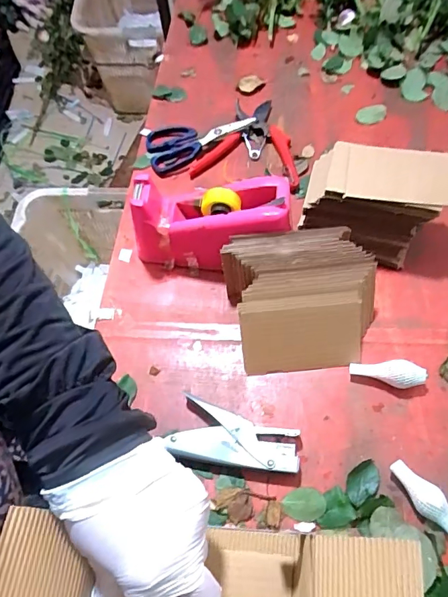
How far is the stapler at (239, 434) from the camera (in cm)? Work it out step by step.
Endpoints: (176, 432), (298, 472)
Actual size ≈ 14.4 cm
Size in the image = √((298 - 176)² + (472 - 432)²) = 128 px
Focal length ≈ 440 px
Distance = focal length × actual size / size in the image = 440 × 14.4 / 128 = 49.5 cm
